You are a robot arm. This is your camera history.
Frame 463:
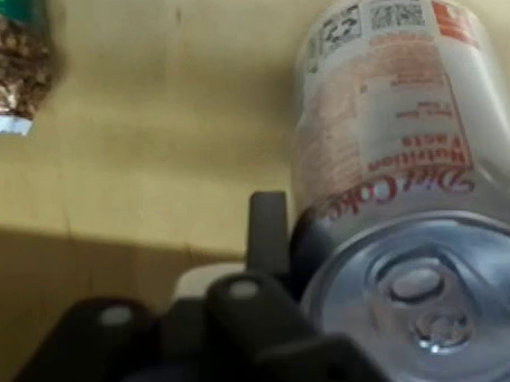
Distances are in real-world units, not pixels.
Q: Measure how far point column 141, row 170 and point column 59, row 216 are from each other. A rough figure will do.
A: ~33 mm
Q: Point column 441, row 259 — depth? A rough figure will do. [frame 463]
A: ~148 mm
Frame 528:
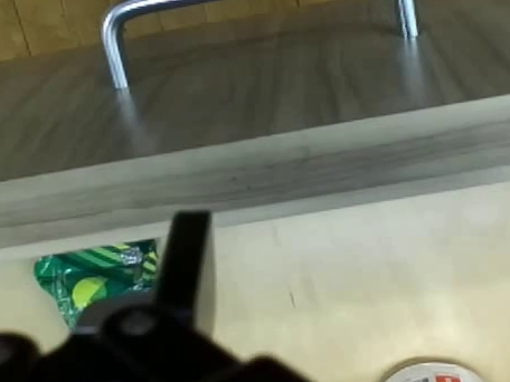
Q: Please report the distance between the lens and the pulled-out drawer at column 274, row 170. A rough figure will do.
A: ~213 mm
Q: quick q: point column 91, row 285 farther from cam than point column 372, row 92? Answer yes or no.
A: Yes
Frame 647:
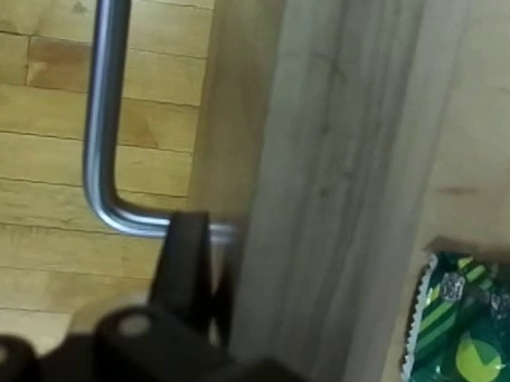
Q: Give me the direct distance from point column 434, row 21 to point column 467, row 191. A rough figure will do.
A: ~125 mm
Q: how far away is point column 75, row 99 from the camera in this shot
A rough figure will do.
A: ~945 mm
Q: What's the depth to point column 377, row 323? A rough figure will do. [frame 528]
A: ~359 mm
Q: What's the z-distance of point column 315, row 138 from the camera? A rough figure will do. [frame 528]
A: ~210 mm
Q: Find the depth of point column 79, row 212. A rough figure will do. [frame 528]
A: ~218 mm
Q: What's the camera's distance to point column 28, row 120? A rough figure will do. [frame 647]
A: ~948 mm
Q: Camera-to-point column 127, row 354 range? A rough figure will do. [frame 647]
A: ~110 mm
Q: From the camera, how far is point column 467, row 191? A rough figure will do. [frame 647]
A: ~232 mm
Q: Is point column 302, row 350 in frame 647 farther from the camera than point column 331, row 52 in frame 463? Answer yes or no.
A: No
